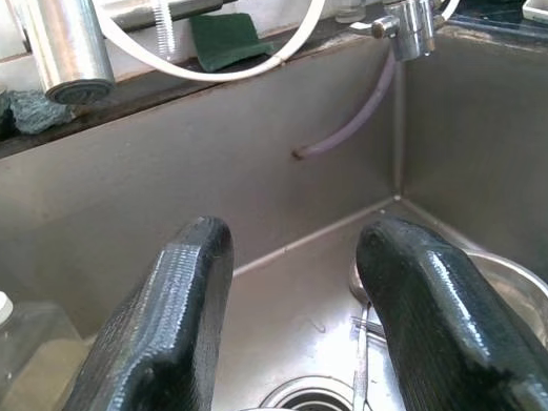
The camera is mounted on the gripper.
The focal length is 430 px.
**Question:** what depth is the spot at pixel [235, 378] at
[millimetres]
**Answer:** 383 millimetres.

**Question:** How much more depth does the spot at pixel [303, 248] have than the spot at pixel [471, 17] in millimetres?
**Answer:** 119 millimetres.

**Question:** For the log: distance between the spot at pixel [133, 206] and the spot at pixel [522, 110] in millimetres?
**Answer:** 345 millimetres.

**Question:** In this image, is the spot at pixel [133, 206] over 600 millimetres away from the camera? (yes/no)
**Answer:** No.

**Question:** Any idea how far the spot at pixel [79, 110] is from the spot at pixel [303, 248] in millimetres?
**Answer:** 281 millimetres.

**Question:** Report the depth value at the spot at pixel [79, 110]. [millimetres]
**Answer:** 334 millimetres.

